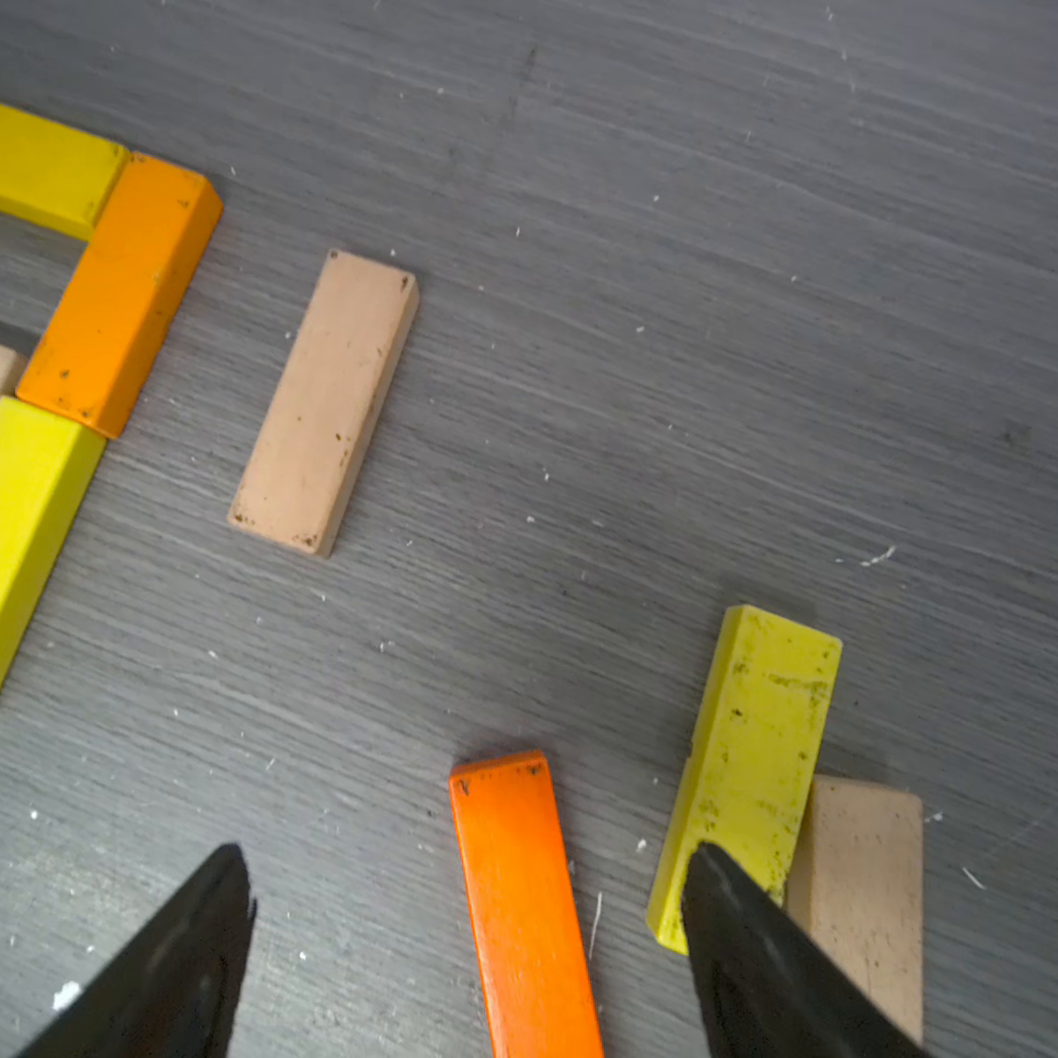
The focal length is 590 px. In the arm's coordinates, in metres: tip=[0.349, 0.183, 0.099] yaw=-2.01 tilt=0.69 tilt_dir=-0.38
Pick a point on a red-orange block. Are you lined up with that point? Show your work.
Red-orange block: at (540, 1011)
Going straight down, the gripper lands at: (496, 789)
Offset right in the picture ≈ 0.012 m
Offset up in the picture ≈ -0.053 m
Picture right, in the arm's axes = (cos(yaw), sin(yaw)) = (cos(-2.01), sin(-2.01)) = (-0.425, -0.905)
Picture up, in the arm's axes = (-sin(yaw), cos(yaw)) = (0.905, -0.425)
Move = offset right × picture right + offset up × picture up = 0.012 × (-0.425, -0.905) + (-0.053) × (0.905, -0.425) = (-0.053, 0.012) m
New position = tip + move = (0.349, 0.183) + (-0.053, 0.012) = (0.296, 0.195) m
Distance to move = √((-0.053)² + 0.012²) = 0.054 m
Lined up (within 0.02 m)? 0.054 ≥ 0.02, so no
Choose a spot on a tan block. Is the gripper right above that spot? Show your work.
Tan block: at (324, 413)
Going straight down, the gripper lands at: (496, 789)
Offset right in the picture ≈ -0.053 m
Offset up in the picture ≈ 0.102 m
Picture right, in the arm's axes = (cos(yaw), sin(yaw)) = (cos(-2.01), sin(-2.01)) = (-0.425, -0.905)
Picture up, in the arm's axes = (-sin(yaw), cos(yaw)) = (0.905, -0.425)
Move = offset right × picture right + offset up × picture up = -0.053 × (-0.425, -0.905) + 0.102 × (0.905, -0.425) = (0.115, 0.005) m
New position = tip + move = (0.349, 0.183) + (0.115, 0.005) = (0.464, 0.188) m
Distance to move = √(0.115² + 0.005²) = 0.115 m
Lined up (within 0.02 m)? 0.115 ≥ 0.02, so no
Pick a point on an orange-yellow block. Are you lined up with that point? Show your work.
Orange-yellow block: at (88, 368)
Going straight down, the gripper lands at: (496, 789)
Offset right in the picture ≈ -0.130 m
Offset up in the picture ≈ 0.117 m
Picture right, in the arm's axes = (cos(yaw), sin(yaw)) = (cos(-2.01), sin(-2.01)) = (-0.425, -0.905)
Picture up, in the arm's axes = (-sin(yaw), cos(yaw)) = (0.905, -0.425)
Move = offset right × picture right + offset up × picture up = -0.130 × (-0.425, -0.905) + 0.117 × (0.905, -0.425) = (0.161, 0.068) m
New position = tip + move = (0.349, 0.183) + (0.161, 0.068) = (0.510, 0.251) m
Distance to move = √(0.161² + 0.068²) = 0.175 m
Lined up (within 0.02 m)? 0.175 ≥ 0.02, so no
